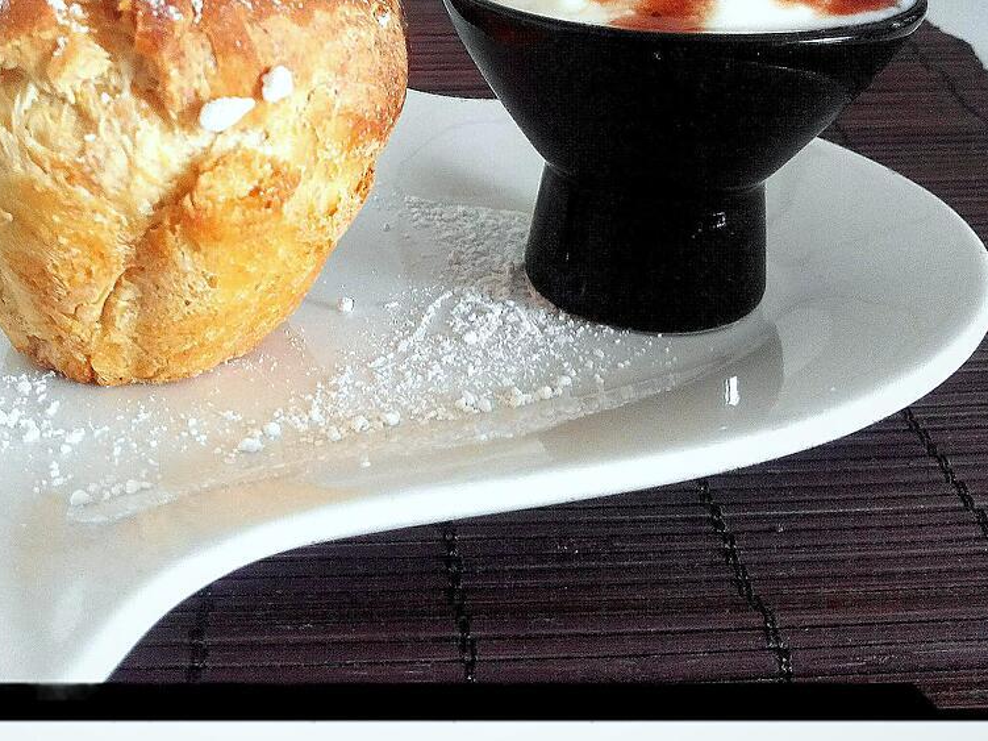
- the black bowl located at (657, 146) depth estimate: 0.369 m
